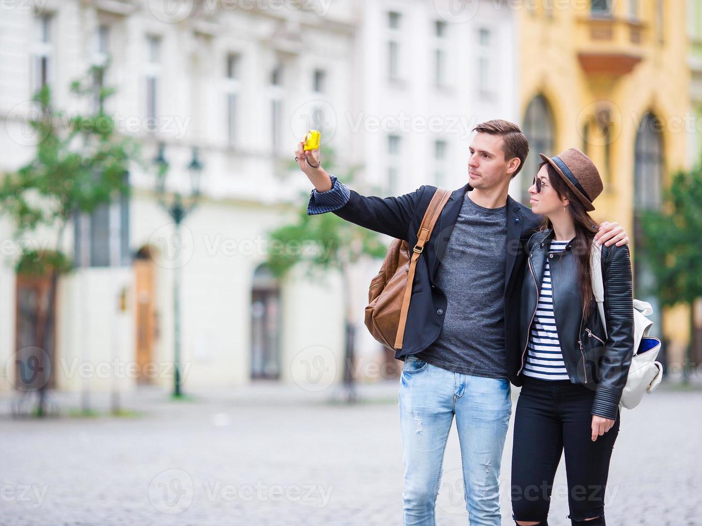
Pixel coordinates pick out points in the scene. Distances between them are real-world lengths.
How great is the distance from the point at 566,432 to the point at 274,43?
83.5ft

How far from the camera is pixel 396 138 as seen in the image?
33.4m

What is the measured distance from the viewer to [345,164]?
76.1 ft

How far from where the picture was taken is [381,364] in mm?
31656

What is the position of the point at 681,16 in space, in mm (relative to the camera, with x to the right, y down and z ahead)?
(10647, -7955, 40096)

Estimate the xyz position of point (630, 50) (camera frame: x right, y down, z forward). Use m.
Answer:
(8.42, -6.42, 37.50)

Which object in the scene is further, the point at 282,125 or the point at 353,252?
the point at 282,125

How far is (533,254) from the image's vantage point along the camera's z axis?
5.01 meters

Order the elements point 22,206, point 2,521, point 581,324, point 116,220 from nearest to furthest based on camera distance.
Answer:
1. point 581,324
2. point 2,521
3. point 22,206
4. point 116,220

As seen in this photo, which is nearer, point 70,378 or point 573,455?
point 573,455

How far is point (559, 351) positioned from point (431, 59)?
30091mm

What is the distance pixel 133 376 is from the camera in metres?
25.9

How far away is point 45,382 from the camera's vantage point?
1806 cm

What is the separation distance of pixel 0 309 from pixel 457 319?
19330mm

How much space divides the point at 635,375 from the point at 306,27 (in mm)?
26352

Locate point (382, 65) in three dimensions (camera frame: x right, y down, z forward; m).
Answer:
(0.81, -5.16, 32.41)

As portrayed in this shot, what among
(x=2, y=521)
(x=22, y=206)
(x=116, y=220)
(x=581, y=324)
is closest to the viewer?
(x=581, y=324)

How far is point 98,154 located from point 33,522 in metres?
10.2

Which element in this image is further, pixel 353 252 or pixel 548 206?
pixel 353 252

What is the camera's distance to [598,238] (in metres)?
4.98

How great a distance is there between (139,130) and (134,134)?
1.37ft

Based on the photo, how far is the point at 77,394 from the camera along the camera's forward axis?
2383 centimetres

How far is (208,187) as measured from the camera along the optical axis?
91.9 feet
